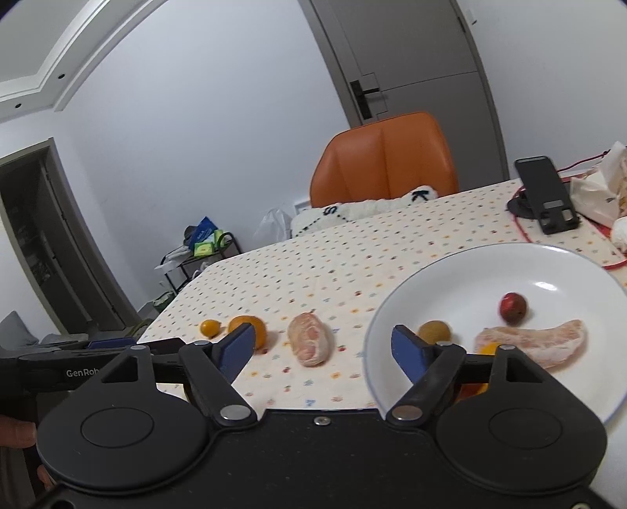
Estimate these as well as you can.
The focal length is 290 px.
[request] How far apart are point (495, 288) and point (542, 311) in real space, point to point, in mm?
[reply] 52
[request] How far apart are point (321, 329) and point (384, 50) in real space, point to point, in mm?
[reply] 1663
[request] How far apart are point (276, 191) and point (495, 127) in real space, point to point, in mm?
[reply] 1447
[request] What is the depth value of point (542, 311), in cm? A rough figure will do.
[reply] 19
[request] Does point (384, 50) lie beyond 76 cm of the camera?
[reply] Yes
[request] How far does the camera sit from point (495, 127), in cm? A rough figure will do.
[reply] 139
